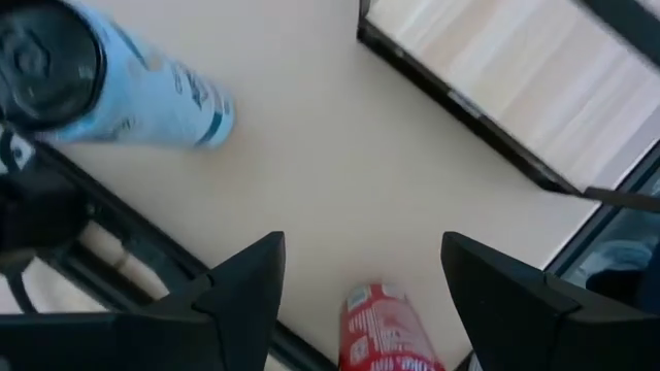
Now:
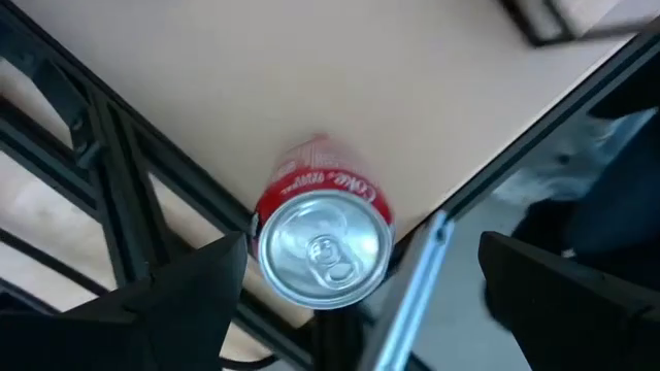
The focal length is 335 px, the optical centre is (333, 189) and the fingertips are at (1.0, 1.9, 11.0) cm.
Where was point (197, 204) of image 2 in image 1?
[282, 358]
